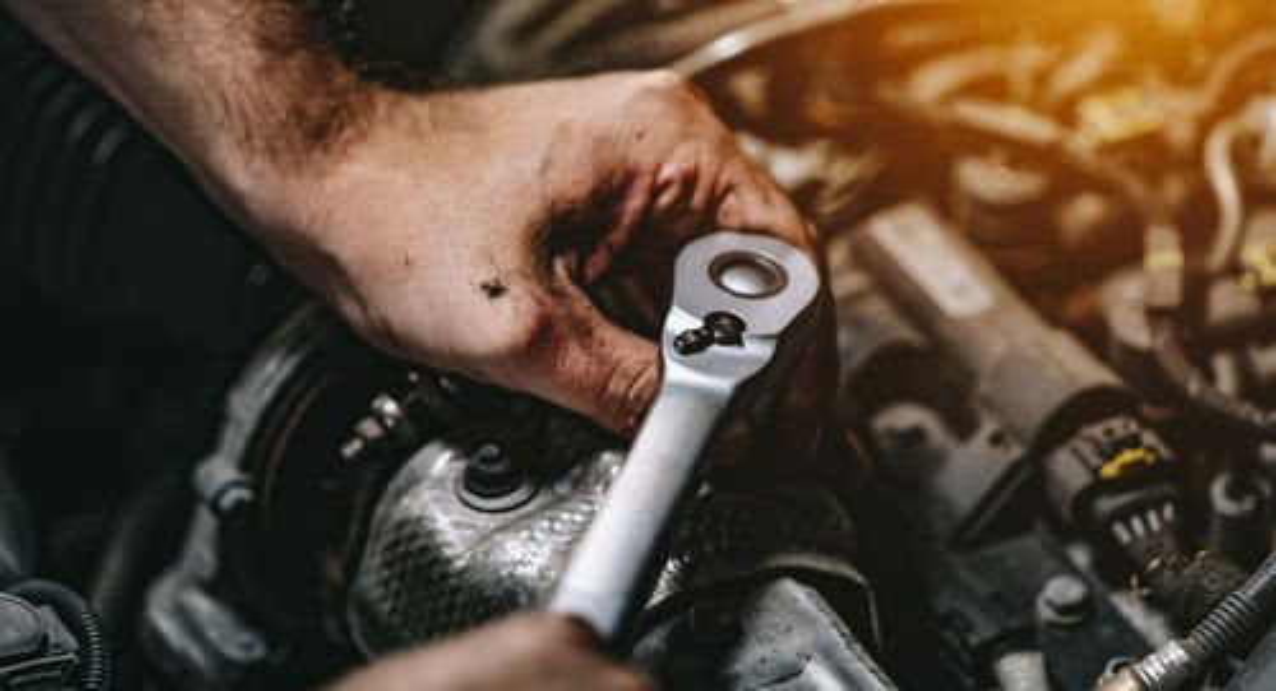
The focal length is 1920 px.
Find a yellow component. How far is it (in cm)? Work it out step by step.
Position in the image: (1119, 116)
Endpoints: (1078, 118), (1164, 116)
Size in the image = sqrt((1164 - 1078)^2 + (118 - 116)^2) = 86 px
Actual size: about 3.3 cm
Distance = focal length * actual size / size in the image = 1920 * 3.3 / 86 = 73.7 cm
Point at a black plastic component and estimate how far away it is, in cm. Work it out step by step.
Position in the image: (988, 327)
Endpoints: (871, 220), (1090, 421)
Size in the image = sqrt((1090 - 871)^2 + (421 - 220)^2) = 297 px
Actual size: about 10.1 cm
Distance = focal length * actual size / size in the image = 1920 * 10.1 / 297 = 65.3 cm
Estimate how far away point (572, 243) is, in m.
0.604
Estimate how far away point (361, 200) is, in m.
0.608
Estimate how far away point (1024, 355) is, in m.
0.636
